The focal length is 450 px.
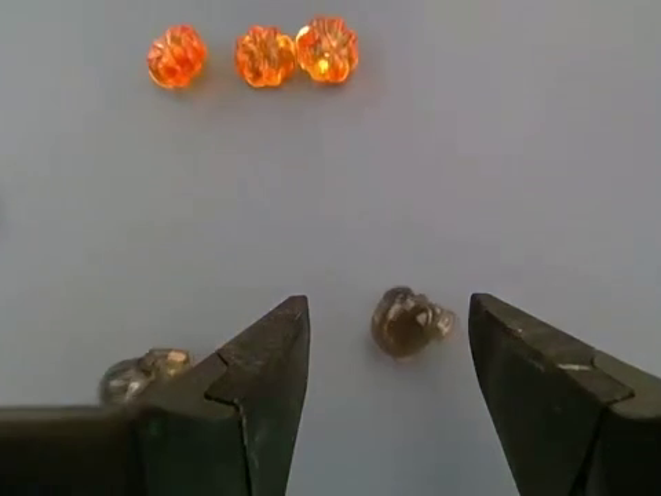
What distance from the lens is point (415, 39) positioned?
0.574 feet

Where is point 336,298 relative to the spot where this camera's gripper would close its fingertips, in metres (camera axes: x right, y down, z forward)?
(-0.011, -0.002, 0.034)

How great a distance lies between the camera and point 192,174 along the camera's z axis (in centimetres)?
15.8

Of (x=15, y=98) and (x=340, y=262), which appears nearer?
(x=340, y=262)

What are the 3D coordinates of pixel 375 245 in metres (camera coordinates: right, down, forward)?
(0.015, -0.001, 0.148)

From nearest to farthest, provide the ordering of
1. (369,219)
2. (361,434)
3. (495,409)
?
(495,409) → (361,434) → (369,219)

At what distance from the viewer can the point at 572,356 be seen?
0.07 metres

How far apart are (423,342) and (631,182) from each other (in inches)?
3.80

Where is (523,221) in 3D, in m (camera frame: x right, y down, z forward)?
(0.066, -0.009, 0.149)

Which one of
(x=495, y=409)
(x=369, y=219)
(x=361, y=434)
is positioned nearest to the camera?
(x=495, y=409)

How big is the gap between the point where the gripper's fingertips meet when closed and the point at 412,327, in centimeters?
2.1

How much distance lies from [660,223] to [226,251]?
147mm

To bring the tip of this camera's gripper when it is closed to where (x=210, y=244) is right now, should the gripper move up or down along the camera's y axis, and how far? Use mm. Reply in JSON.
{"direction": "up", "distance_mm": 19}

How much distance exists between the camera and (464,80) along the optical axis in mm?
168

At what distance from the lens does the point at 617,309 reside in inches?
5.47

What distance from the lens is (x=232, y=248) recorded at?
0.15 meters

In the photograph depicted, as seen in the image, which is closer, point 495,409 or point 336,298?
point 495,409

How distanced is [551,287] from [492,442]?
52 millimetres

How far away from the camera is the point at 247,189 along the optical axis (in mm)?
156

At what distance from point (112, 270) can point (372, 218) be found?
0.286 feet

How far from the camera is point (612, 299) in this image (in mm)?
140

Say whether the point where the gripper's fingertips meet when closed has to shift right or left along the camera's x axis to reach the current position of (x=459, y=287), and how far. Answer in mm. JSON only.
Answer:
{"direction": "right", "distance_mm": 28}

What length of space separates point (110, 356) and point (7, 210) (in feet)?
0.22

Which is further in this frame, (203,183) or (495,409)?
(203,183)

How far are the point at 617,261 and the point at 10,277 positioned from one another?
7.84 inches

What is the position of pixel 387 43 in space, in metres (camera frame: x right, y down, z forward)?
(0.023, -0.080, 0.174)

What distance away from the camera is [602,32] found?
0.570 feet
